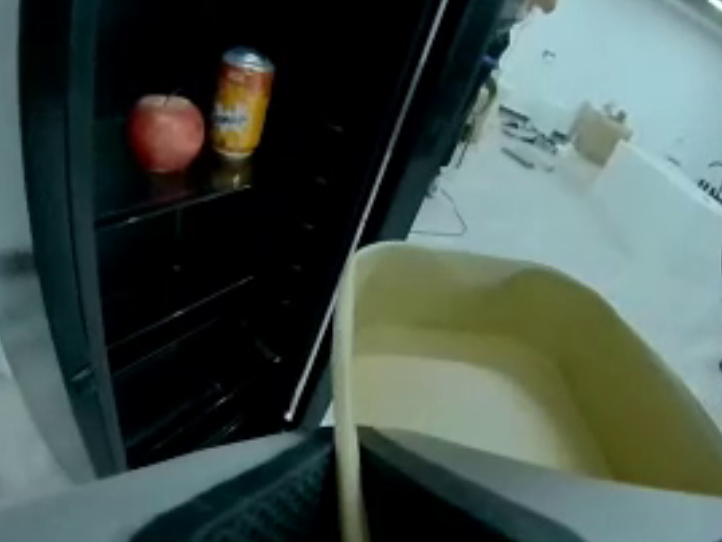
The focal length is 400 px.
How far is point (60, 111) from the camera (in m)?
0.160
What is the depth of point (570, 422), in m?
0.156
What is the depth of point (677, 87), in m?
4.228
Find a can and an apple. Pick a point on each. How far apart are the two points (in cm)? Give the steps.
Can: pixel (245, 103), depth ≈ 43.4 cm
Apple: pixel (165, 132), depth ≈ 36.1 cm
Difference in the image plane ≈ 7.8 cm
Depth difference = 43.4 − 36.1 = 7.3 cm
Straight-line distance = √(difference in the image plane² + depth difference²) = √(7.8² + 7.3²) = 10.7 cm
